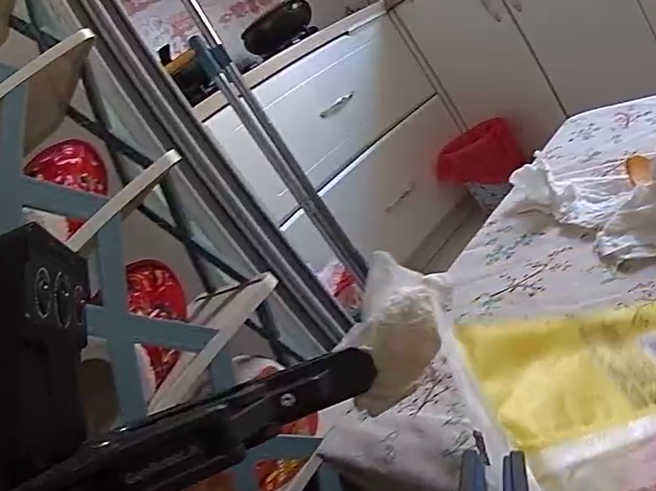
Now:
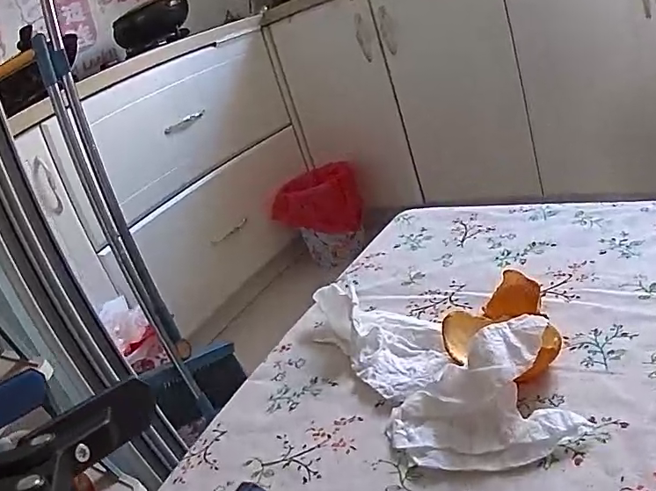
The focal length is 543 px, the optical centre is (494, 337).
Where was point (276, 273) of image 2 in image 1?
[452, 230]
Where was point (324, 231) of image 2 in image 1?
[490, 183]
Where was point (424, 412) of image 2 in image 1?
[623, 225]
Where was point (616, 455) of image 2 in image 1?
out of view
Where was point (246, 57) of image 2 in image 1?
[380, 39]
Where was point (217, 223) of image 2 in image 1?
[387, 190]
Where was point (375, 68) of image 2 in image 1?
[506, 27]
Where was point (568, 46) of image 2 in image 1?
out of view
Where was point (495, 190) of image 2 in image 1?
hidden
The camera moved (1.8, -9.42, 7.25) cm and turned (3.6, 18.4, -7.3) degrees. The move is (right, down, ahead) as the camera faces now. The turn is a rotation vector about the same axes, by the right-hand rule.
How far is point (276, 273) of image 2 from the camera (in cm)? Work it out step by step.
In image 1: (452, 230)
Lens distortion: too large to triangulate
Estimated depth ≈ 152.0 cm
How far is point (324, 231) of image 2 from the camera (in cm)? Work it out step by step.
In image 1: (490, 183)
Lens distortion: too large to triangulate
Estimated depth ≈ 144.9 cm
